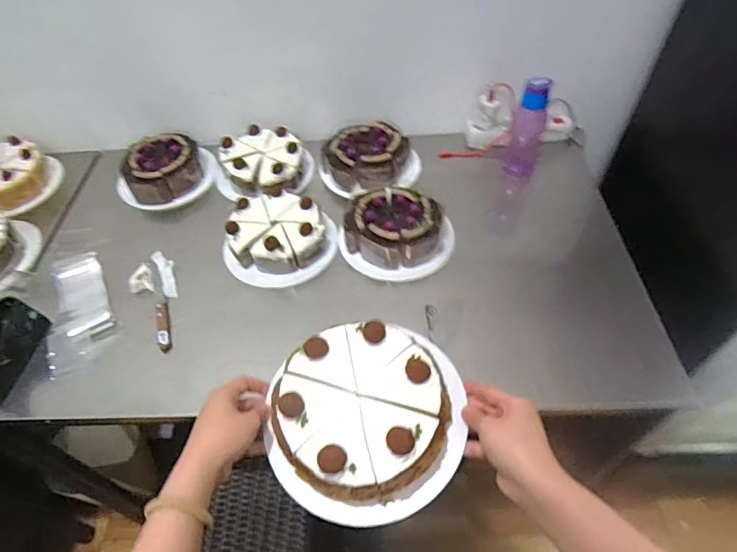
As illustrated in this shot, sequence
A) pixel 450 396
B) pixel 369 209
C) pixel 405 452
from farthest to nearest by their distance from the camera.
pixel 369 209
pixel 450 396
pixel 405 452

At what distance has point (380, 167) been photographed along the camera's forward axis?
0.922 metres

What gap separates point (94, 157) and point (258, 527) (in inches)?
33.41

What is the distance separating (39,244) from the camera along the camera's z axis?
898 millimetres

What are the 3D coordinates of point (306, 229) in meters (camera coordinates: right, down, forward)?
(-0.104, -0.078, 0.792)

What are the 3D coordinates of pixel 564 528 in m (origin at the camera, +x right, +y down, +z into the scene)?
(0.153, 0.199, 0.373)

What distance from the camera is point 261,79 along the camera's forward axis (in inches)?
39.48

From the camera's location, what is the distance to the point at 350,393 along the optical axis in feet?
1.539

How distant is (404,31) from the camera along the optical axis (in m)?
0.923

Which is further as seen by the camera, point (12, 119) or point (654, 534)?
point (654, 534)

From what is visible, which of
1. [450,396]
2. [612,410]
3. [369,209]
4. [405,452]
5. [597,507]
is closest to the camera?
[597,507]

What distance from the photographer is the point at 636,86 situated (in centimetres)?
88.0

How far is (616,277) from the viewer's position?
3.453 feet

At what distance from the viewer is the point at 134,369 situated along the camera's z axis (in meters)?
0.739

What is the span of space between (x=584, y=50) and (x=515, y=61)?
12.2cm

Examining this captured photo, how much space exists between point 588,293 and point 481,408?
73.2 cm

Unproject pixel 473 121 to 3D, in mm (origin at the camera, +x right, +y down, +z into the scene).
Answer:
(221, -325, 996)

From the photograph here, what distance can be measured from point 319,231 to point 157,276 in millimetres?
293

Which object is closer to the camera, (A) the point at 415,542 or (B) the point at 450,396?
(B) the point at 450,396

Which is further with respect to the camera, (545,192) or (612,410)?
(545,192)

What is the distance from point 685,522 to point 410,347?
122.4 centimetres

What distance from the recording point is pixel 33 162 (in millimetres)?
950

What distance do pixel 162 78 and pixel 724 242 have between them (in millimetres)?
1165
